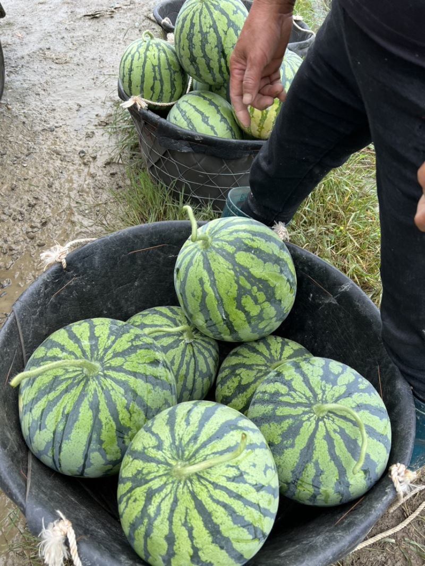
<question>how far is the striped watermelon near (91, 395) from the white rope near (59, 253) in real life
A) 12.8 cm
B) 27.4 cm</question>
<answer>B</answer>
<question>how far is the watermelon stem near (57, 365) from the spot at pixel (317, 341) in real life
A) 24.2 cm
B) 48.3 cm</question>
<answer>B</answer>
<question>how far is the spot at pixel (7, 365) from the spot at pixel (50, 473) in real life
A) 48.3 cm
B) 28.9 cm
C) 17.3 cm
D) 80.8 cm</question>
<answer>C</answer>
